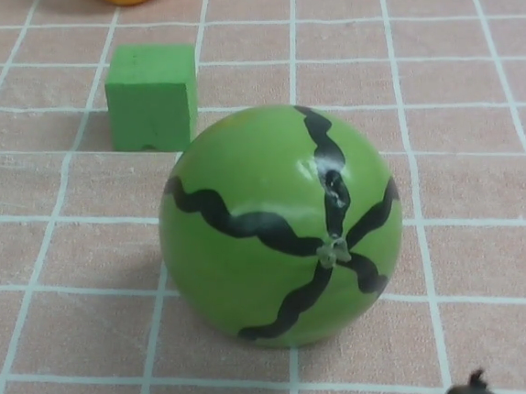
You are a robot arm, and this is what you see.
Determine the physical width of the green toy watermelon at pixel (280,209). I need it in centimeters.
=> approximately 7.1 cm
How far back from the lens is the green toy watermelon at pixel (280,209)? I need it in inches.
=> approximately 9.0 in
